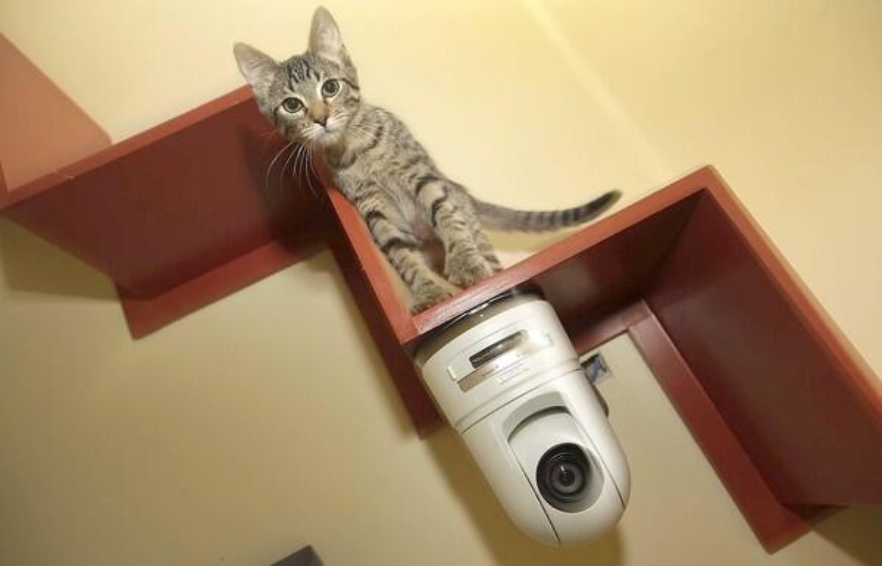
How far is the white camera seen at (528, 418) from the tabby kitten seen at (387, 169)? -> My estimate is 25.8 centimeters.
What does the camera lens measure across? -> 4.6 centimeters wide.
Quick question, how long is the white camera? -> That's around 18.3 centimeters.
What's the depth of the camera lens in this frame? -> About 55.7 centimeters from the camera.
